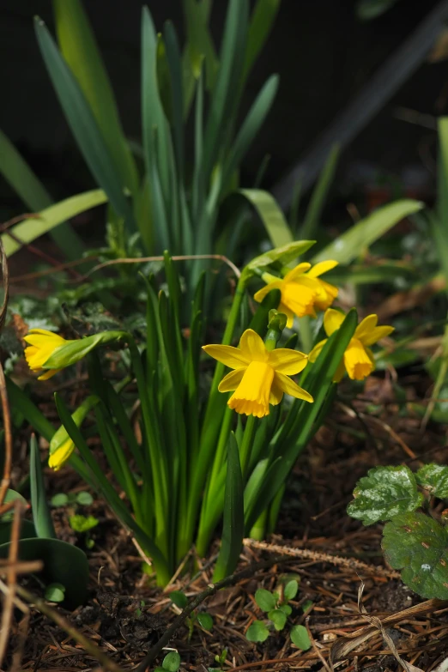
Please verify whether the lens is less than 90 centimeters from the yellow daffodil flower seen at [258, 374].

Yes

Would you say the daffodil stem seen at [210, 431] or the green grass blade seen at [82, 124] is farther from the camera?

green grass blade

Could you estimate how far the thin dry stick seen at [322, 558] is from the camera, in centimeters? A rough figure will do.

47

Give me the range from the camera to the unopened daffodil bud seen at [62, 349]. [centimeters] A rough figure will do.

42

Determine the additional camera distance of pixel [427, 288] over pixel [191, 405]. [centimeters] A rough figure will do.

33

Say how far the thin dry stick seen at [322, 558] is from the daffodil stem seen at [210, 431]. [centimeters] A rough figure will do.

9

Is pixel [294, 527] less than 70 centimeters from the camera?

Yes

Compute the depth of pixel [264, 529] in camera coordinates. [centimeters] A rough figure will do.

51

